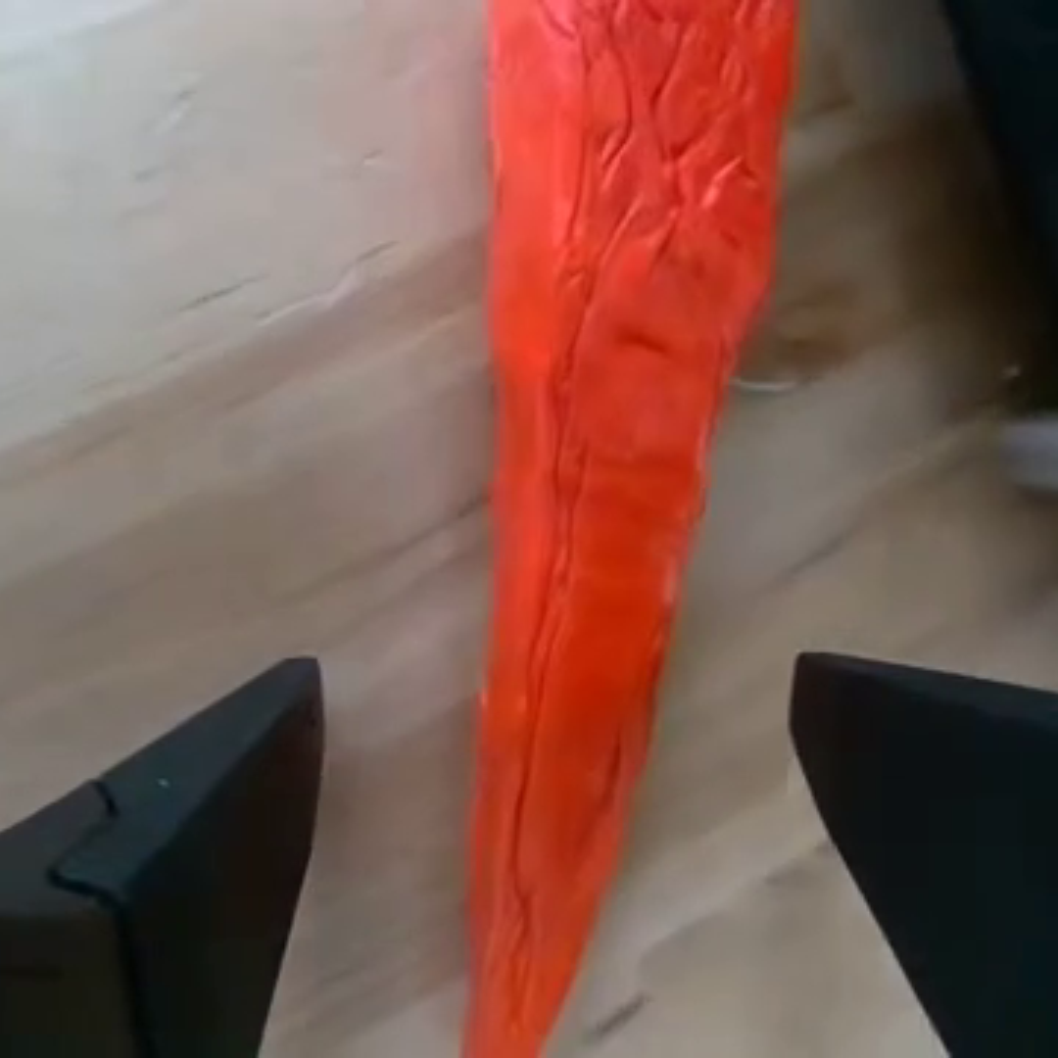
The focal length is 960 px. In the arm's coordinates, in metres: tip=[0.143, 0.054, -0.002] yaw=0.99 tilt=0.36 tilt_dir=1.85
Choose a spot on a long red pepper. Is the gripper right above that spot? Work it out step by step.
Long red pepper: pixel (639, 83)
Spot straight below the gripper: (564, 690)
Gap right in the picture ≈ 0.006 m
Gap up in the picture ≈ 0.067 m
Picture right, in the arm's axes = (cos(yaw), sin(yaw)) = (cos(0.99), sin(0.99)) = (0.549, 0.836)
Picture up, in the arm's axes = (-sin(yaw), cos(yaw)) = (-0.836, 0.549)
Move = gap right × picture right + gap up × picture up = 0.006 × (0.549, 0.836) + 0.067 × (-0.836, 0.549) = (-0.053, 0.042) m
New position = tip + move = (0.143, 0.054) + (-0.053, 0.042) = (0.090, 0.096) m
Distance to move = √((-0.053)² + 0.042²) = 0.068 m
Lined up (within 0.02 m)? 0.068 ≥ 0.02, so no
